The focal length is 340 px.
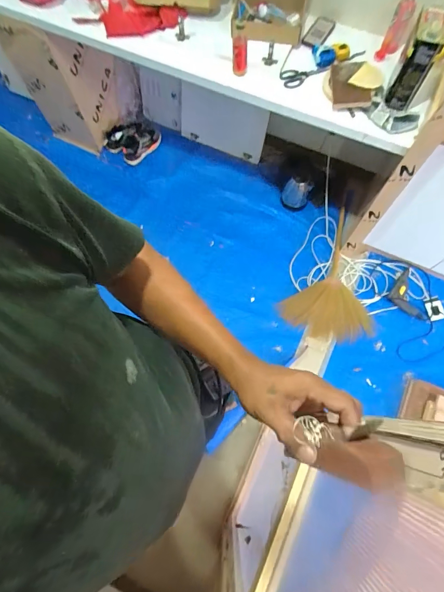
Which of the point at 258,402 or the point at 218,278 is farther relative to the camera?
the point at 218,278

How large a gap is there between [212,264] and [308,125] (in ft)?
3.12

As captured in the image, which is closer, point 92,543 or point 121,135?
point 92,543

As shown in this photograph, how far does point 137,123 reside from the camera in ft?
7.17

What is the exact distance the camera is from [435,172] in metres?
1.32

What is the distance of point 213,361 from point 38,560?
0.23m

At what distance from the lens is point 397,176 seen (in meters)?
1.29

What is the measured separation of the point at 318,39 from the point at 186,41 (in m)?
0.55

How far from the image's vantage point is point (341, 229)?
1943 millimetres

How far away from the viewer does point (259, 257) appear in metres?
2.00

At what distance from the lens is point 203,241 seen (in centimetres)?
208.7

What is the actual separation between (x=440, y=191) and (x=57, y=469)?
165.6 cm

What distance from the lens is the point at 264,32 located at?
127.6 centimetres

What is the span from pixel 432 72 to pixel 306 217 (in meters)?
0.93

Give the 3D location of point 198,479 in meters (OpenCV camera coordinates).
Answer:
(-0.108, 0.859, 1.582)

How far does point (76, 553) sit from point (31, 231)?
24.3 centimetres

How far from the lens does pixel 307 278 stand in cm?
189.7

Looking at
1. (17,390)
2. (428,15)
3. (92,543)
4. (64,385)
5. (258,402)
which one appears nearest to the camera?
(17,390)

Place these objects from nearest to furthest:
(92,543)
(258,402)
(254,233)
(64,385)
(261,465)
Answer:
1. (64,385)
2. (92,543)
3. (258,402)
4. (261,465)
5. (254,233)

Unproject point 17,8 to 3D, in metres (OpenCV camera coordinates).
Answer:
(-0.874, -1.231, 1.436)

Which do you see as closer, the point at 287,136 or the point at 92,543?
the point at 92,543

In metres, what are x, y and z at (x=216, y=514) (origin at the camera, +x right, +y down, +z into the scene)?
(-0.023, 0.958, 1.476)

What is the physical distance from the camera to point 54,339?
218mm
